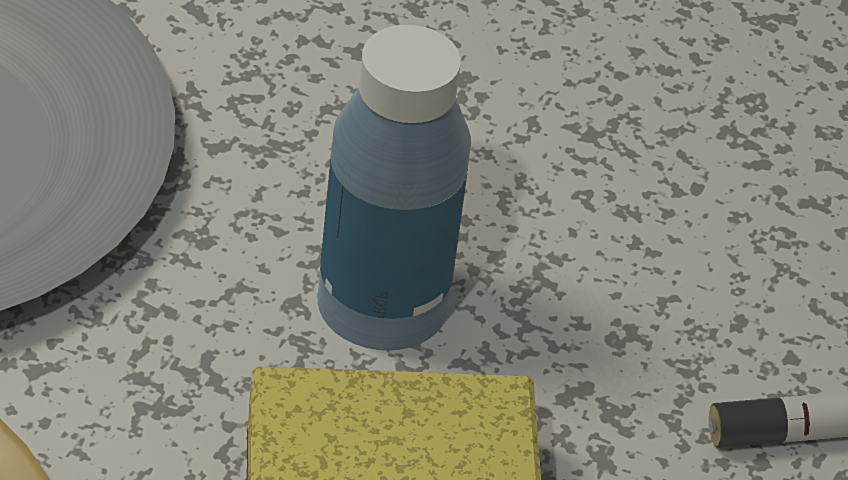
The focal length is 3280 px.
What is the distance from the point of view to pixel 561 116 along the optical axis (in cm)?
114.0

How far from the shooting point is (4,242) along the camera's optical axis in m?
1.062

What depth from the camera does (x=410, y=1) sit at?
1175 millimetres

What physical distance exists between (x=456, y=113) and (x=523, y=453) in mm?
107

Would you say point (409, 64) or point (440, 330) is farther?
point (440, 330)

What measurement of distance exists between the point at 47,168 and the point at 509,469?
0.685ft

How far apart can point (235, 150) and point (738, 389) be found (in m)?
0.192

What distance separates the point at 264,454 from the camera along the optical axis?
3.209 feet

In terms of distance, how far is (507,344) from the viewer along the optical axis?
41.78 inches

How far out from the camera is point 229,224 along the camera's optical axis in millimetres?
1088

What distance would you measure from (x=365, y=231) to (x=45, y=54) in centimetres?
16.6

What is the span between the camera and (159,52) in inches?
45.06

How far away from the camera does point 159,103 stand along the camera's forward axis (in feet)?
3.619

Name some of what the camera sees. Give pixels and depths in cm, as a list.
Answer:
- bottle (395, 193): 100.4 cm

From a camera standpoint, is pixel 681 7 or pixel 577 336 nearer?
pixel 577 336

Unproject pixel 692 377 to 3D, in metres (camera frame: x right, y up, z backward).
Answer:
(0.087, -0.044, -1.058)

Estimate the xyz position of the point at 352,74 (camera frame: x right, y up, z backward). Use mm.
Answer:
(-25, 58, -1145)

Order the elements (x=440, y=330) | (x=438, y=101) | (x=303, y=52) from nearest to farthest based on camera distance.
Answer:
(x=438, y=101) < (x=440, y=330) < (x=303, y=52)
